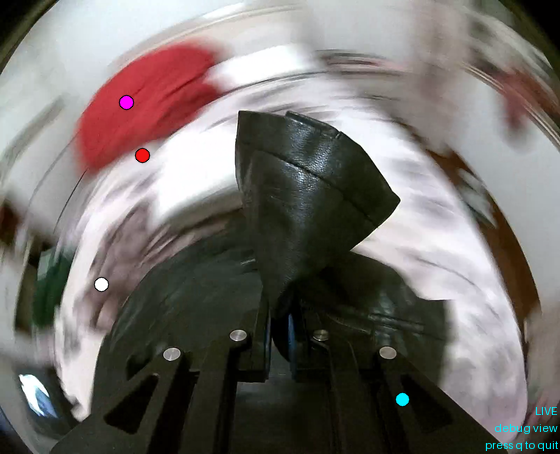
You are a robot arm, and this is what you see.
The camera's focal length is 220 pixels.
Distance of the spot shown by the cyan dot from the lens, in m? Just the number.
0.039
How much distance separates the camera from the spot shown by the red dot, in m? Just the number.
0.579
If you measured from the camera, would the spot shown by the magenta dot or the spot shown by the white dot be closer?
spot shown by the white dot
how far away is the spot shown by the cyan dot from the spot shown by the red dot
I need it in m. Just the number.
0.787
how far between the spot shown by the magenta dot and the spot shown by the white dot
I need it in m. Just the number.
0.793
